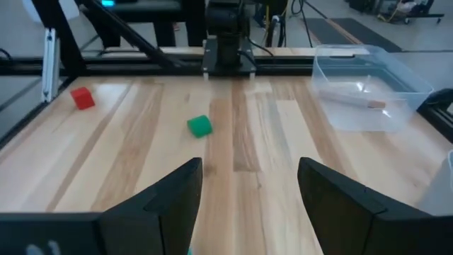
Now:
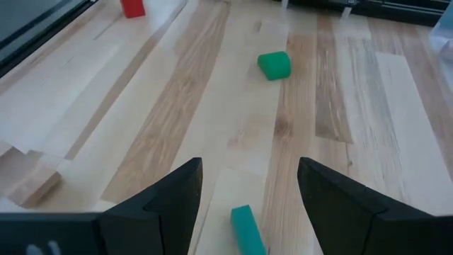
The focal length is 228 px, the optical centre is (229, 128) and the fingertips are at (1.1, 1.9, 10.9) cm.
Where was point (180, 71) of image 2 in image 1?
[127, 144]
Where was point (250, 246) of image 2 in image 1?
out of view
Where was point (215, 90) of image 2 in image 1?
[156, 153]
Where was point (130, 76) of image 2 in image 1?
[86, 155]
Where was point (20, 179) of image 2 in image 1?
out of view
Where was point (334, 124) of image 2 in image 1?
[247, 160]
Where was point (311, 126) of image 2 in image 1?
[230, 165]
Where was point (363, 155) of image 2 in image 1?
[269, 178]
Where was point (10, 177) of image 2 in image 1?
out of view
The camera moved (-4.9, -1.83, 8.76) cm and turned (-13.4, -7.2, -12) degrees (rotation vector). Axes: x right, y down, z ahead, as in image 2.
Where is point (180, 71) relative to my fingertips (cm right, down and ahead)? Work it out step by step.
In image 1: (127, 144)
Lens distortion: small
With the camera's turn undone = (127, 144) rotated by (13.4, 7.2, 12) degrees = (162, 73)
Shift in x = 162 − 180 = -18 px
Pixels from centre = 162 − 229 = -67 px
Depth = (focal length × move right − pixels from centre × move ahead) ÷ shift = (228 × (-4.9) − (-67) × 8.76) ÷ (-18) = (-1117.2 − (-586.92)) ÷ (-18) = -530.28 ÷ (-18) = 29.5 cm
Right of the camera = (x − centre x) × depth ÷ focal length = (180 − 229) × 29.5 ÷ 228 = -6.3 cm
Down from the camera = (y − centre y) × depth ÷ focal length = (71 − 128) × 29.5 ÷ 228 = -7.4 cm
From the fingertips = (right, down, depth) − fingertips = (-6.3, -7.4, 29.5) − (1.1, 1.9, 10.9) = (-7.4, -9.3, 18.6) cm
If I closed now, would that point be between the fingertips? no
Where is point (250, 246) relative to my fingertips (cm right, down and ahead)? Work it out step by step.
In image 1: out of view, so can't triangulate
Estimated depth ≈ 15.4 cm
Right of the camera ≈ 1.5 cm
Down from the camera ≈ 8.1 cm
From the fingertips = (right, down, depth) − fingertips = (1.5, 8.1, 15.4) − (1.1, 1.9, 10.9) = (0.4, 6.2, 4.5) cm
If I closed now, would that point be between the fingertips? no
